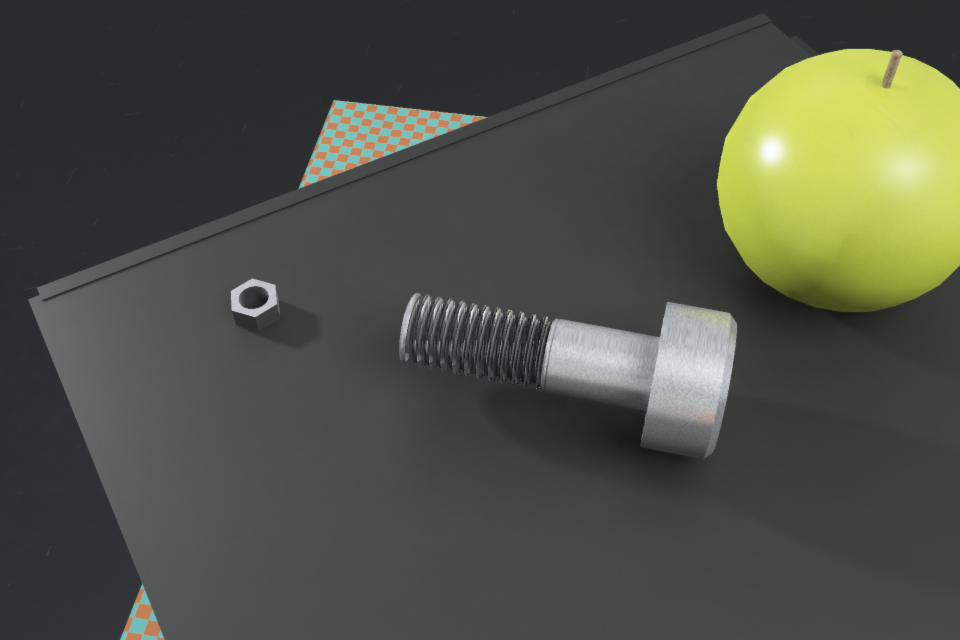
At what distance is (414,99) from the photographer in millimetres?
1819

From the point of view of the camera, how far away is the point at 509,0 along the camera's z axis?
1.99m

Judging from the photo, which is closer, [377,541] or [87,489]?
[377,541]

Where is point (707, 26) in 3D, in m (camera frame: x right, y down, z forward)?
(0.398, -0.514, 1.938)

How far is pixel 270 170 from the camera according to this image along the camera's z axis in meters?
1.71

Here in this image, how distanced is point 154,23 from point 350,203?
5.759 ft

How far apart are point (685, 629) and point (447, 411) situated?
8.5cm

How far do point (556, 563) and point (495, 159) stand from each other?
146 millimetres

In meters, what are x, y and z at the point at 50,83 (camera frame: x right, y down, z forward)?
(-0.718, -0.395, 1.850)

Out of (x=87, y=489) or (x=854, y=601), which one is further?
(x=87, y=489)

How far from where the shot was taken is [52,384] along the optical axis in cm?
145.9

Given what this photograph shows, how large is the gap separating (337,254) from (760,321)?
12.8 centimetres

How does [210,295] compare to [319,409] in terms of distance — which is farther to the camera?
[210,295]

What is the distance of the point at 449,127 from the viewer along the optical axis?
0.87m

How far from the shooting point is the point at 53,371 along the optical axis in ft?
4.83

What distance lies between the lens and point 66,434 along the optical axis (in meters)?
1.41

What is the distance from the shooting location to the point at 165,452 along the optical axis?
0.964 feet
